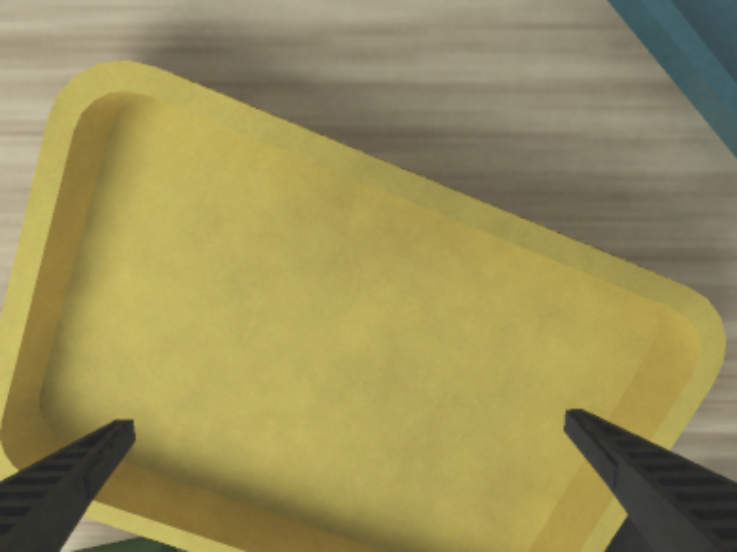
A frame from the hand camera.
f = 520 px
**Question:** Point [347, 366] closer than point [232, 125]? True or false?
**Answer:** false

**Question:** Point [426, 12] closer than the tray @ [327, 357]? True or false?
**Answer:** true

**Question:** How far off is point [538, 87] from whoever took this picture?
**Answer:** about 0.160 meters

**Question:** Given 0.31 meters, is point [387, 42] nearer the camera than that? True or false?
**Answer:** true

**Question:** Is point [306, 308] more than 0.1 meters from where the picture was taken? True or false?
**Answer:** true

**Question:** How far from the camera would you say point [251, 276] is?
**Answer:** about 0.169 meters

